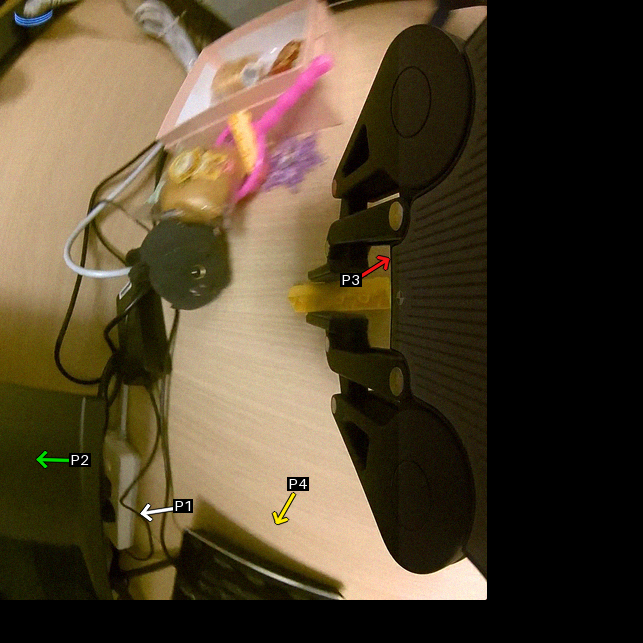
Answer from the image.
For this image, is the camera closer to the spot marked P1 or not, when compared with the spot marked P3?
nope
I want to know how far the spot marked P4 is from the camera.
6.4 inches.
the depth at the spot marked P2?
Approximately 5.5 inches.
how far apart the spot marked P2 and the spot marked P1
About 7.6 inches apart.
